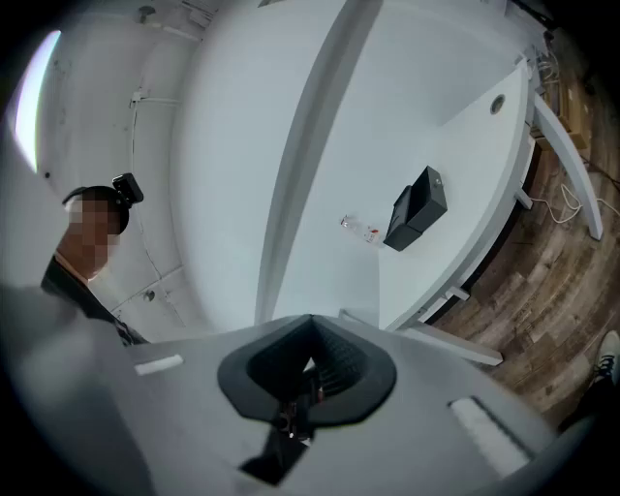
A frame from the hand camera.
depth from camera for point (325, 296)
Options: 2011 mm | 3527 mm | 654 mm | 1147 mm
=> 1147 mm
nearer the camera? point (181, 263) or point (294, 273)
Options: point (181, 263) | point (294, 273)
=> point (294, 273)
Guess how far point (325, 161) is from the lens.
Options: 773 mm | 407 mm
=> 773 mm
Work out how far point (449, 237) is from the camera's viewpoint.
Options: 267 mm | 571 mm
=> 267 mm
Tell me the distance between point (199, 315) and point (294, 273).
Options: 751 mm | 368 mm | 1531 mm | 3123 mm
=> 3123 mm
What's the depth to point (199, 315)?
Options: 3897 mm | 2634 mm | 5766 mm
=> 2634 mm
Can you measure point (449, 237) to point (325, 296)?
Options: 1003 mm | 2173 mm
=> 1003 mm
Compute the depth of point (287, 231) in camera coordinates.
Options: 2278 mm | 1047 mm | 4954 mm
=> 1047 mm
